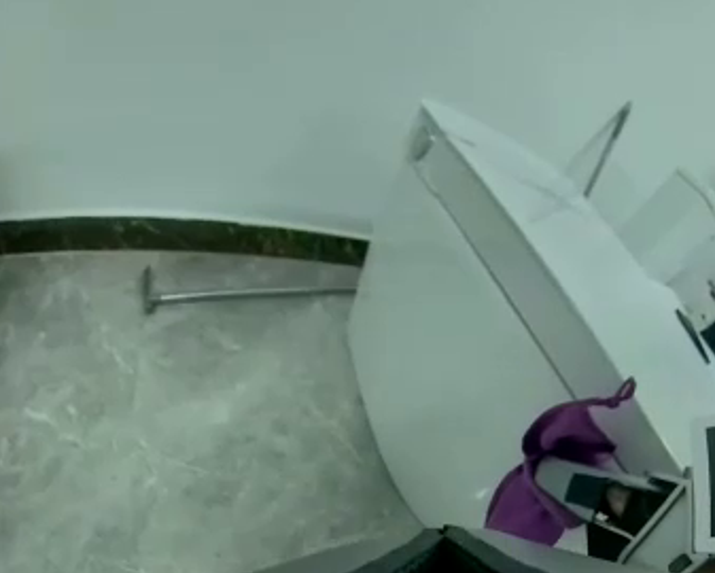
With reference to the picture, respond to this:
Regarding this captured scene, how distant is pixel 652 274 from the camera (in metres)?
0.74

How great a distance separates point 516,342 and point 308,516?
0.44 meters

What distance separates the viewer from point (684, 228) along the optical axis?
1.973 ft

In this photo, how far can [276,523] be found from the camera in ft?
1.41

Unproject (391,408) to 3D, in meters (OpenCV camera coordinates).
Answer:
(0.053, 0.206, 0.518)

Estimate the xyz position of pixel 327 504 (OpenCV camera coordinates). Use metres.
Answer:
(-0.067, 0.362, 0.472)

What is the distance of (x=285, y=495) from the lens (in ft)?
1.53

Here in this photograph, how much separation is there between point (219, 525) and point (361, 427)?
0.31 meters

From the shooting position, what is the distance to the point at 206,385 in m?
0.58

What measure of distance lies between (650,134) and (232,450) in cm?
141.5

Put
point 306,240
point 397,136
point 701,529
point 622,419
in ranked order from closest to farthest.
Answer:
point 701,529 < point 622,419 < point 397,136 < point 306,240

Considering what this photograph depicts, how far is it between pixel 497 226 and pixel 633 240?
28.99 inches

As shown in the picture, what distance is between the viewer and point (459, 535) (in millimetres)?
76

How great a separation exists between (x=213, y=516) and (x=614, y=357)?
0.57 metres

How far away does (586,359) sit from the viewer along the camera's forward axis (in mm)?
206

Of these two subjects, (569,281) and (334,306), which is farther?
(334,306)

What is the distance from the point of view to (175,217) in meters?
0.75

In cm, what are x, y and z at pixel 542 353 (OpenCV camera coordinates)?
(16.0, 5.3, 24.6)

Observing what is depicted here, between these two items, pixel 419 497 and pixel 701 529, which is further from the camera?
pixel 419 497

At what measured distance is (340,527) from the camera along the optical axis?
444 millimetres

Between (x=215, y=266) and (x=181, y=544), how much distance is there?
611 mm

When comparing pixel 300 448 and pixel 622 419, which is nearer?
pixel 622 419

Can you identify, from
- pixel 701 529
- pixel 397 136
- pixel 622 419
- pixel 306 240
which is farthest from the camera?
pixel 306 240
